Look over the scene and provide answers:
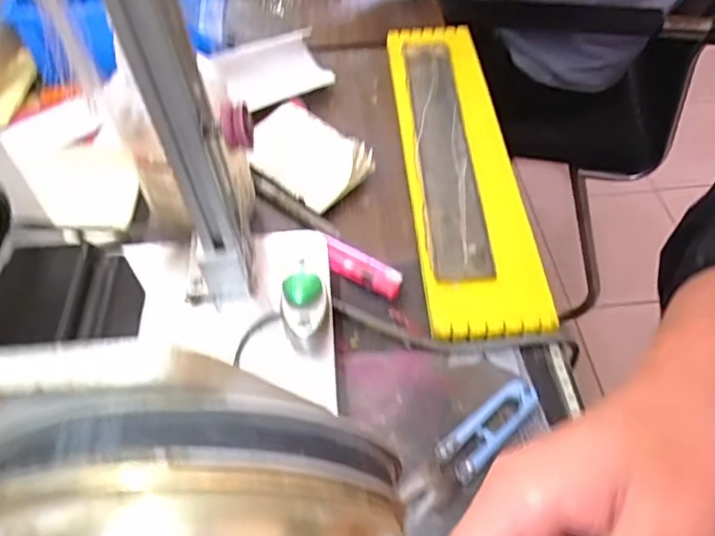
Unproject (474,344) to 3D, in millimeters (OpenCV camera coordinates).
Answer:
(75, 49, 373)

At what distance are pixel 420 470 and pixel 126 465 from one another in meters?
0.228

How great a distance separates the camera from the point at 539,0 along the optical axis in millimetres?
684

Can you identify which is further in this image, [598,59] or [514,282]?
[598,59]

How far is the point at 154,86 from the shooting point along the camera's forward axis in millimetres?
260

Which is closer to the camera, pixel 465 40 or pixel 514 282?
pixel 514 282

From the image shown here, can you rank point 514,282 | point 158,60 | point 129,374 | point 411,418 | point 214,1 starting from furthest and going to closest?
point 214,1
point 514,282
point 411,418
point 158,60
point 129,374

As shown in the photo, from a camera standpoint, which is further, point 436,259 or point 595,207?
point 595,207

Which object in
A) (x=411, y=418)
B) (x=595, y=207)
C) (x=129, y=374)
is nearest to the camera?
(x=129, y=374)

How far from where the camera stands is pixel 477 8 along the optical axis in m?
0.696

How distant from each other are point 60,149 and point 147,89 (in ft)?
0.824

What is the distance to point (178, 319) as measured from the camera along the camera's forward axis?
0.377 m

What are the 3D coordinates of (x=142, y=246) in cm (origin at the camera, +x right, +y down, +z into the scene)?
(-14.8, -1.5, 40.3)

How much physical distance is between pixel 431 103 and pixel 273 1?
0.799 feet

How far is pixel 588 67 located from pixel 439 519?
66.2cm

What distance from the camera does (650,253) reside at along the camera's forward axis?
1.532 meters

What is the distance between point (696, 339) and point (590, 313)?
3.241 feet

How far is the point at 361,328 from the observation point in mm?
386

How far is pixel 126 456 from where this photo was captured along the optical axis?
0.125 meters

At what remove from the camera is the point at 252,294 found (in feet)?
1.254

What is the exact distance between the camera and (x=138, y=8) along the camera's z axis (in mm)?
232

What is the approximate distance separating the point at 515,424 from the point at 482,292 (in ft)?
0.297

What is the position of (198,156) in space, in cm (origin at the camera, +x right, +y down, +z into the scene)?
(-8.0, -5.7, 29.5)
